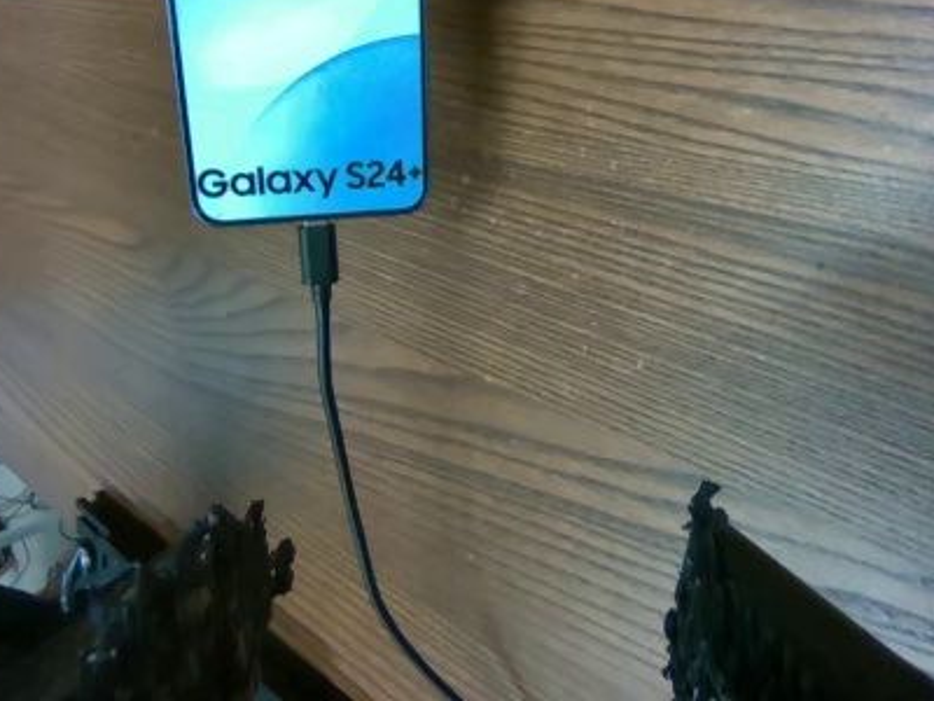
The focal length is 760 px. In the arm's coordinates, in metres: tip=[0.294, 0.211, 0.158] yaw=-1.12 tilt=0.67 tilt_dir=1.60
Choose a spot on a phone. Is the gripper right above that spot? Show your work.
Phone: pixel (297, 45)
Going straight down, the gripper lands at: (814, 316)
Gap right in the picture ≈ -0.134 m
Gap up in the picture ≈ 0.081 m
Picture right, in the arm's axes = (cos(yaw), sin(yaw)) = (cos(-1.12), sin(-1.12)) = (0.436, -0.900)
Picture up, in the arm's axes = (-sin(yaw), cos(yaw)) = (0.900, 0.436)
Move = gap right × picture right + gap up × picture up = -0.134 × (0.436, -0.900) + 0.081 × (0.900, 0.436) = (0.014, 0.156) m
Goal = tip + move = (0.294, 0.211) + (0.014, 0.156) = (0.308, 0.367) m
Distance to move = √(0.014² + 0.156²) = 0.157 m
Lined up (within 0.02 m)? 0.157 ≥ 0.02, so no
